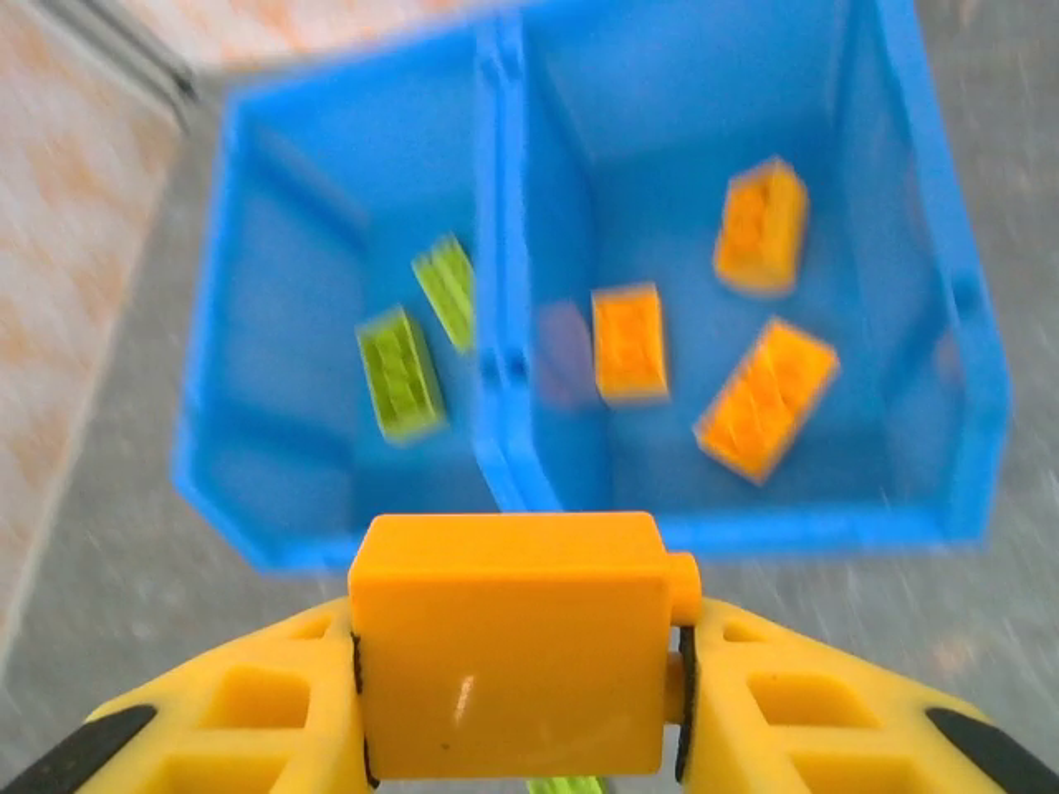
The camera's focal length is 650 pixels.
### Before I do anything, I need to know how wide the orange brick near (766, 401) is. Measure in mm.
36 millimetres

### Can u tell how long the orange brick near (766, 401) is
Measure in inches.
2.6 inches

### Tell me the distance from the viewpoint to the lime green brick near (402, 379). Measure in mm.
352 millimetres

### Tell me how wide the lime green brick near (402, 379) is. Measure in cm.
3.7 centimetres

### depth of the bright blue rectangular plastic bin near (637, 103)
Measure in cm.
32.4 centimetres

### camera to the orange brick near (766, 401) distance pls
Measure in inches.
11.1 inches

